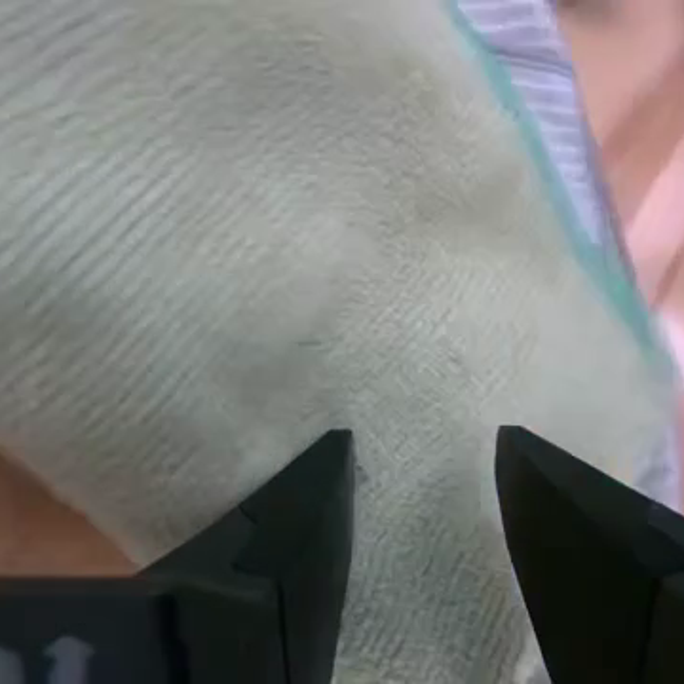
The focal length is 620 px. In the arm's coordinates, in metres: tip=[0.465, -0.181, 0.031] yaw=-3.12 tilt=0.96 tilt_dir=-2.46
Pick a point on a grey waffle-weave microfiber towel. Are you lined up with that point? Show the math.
Grey waffle-weave microfiber towel: pixel (179, 221)
Going straight down, the gripper lands at: (342, 456)
Error right in the picture ≈ -0.037 m
Error up in the picture ≈ 0.039 m
Picture right, in the arm's axes = (cos(yaw), sin(yaw)) = (cos(-3.12), sin(-3.12)) = (-1.000, -0.022)
Picture up, in the arm's axes = (-sin(yaw), cos(yaw)) = (0.022, -1.000)
Move = error right × picture right + error up × picture up = -0.037 × (-1.000, -0.022) + 0.039 × (0.022, -1.000) = (0.038, -0.038) m
Goal = tip + move = (0.465, -0.181) + (0.038, -0.038) = (0.503, -0.219) m
Distance to move = √(0.038² + (-0.038)²) = 0.054 m
Lined up (within 0.02 m)? 0.054 ≥ 0.02, so no
